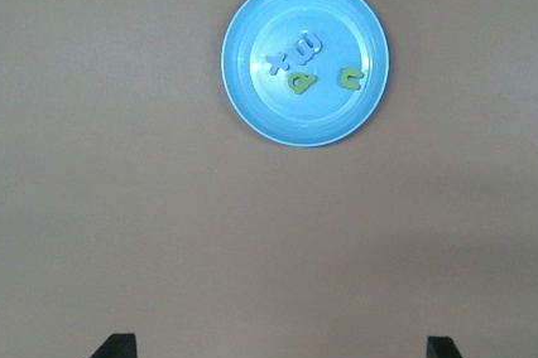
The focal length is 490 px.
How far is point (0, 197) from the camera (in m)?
0.64
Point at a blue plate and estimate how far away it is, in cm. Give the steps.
Position in the image: (303, 54)
Edge pixels: (222, 61), (388, 61)
Span in the image = 388 - 222 = 166 px
Real span ~ 19.8 cm
Distance = focal length * real span / span in the image = 490 * 19.8 / 166 = 58.4 cm
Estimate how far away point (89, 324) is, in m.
0.66
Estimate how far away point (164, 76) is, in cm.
61.3
